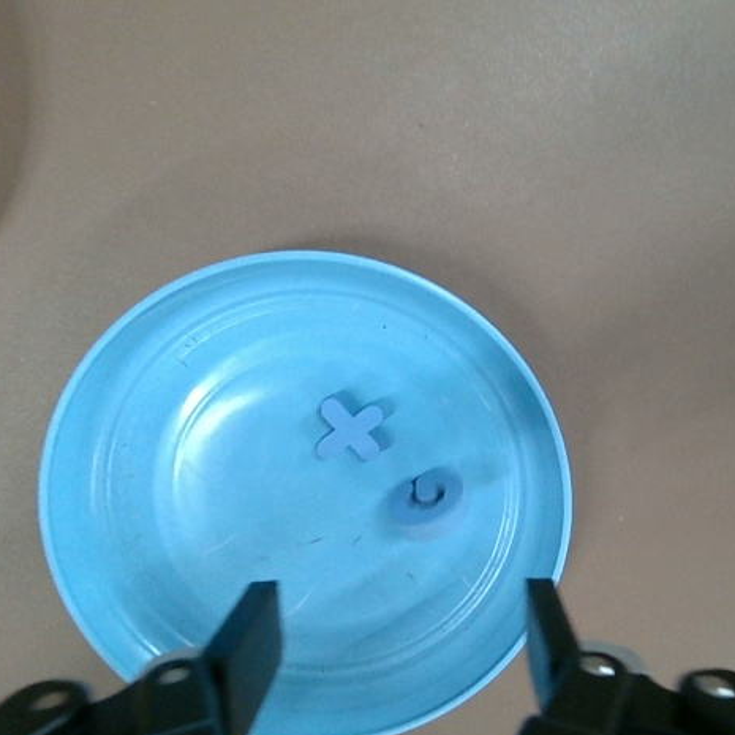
lateral move to align with the blue plate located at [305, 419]: 1.7 in left.
Tool tip up/down in camera frame to the blue plate: Up.
